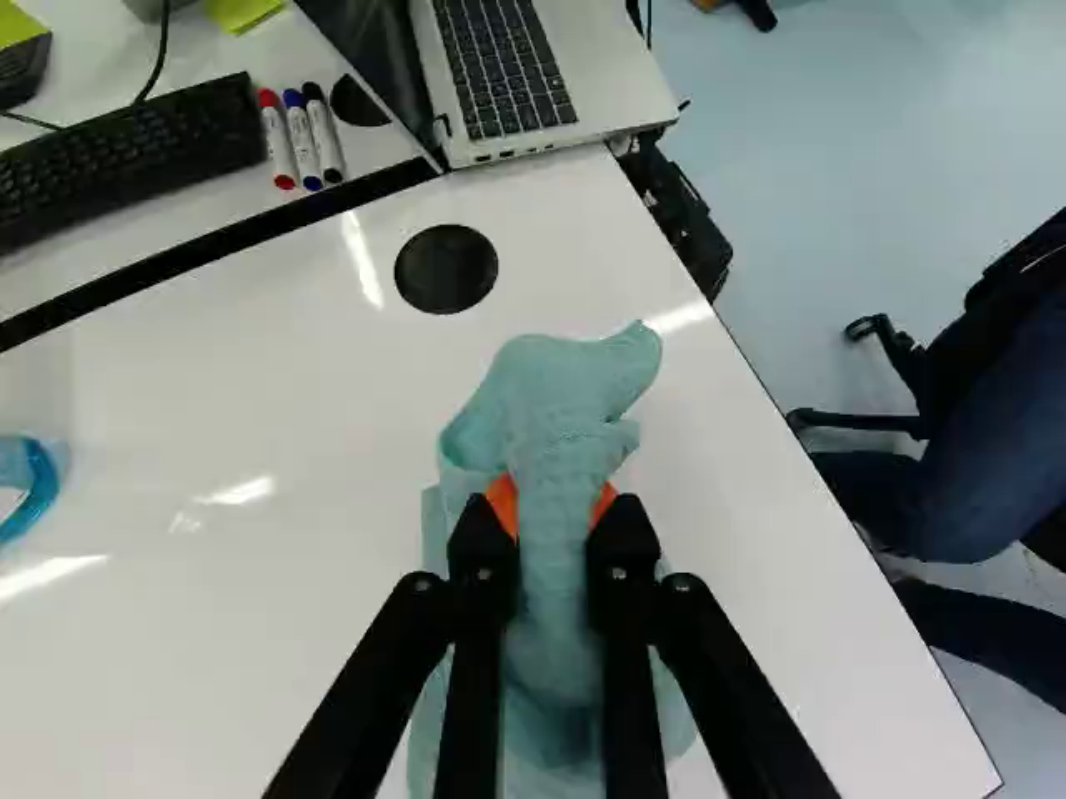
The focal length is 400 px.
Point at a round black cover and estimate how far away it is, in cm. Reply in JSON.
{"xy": [445, 270], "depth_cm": 34.3}
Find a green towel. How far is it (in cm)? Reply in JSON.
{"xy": [550, 392], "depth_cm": 14.2}
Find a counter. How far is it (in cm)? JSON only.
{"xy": [200, 683], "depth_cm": 25.6}
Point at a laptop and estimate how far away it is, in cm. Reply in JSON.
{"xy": [517, 75], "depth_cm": 38.0}
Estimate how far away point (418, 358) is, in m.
0.321
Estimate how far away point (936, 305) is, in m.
1.204
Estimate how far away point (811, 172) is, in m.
1.340
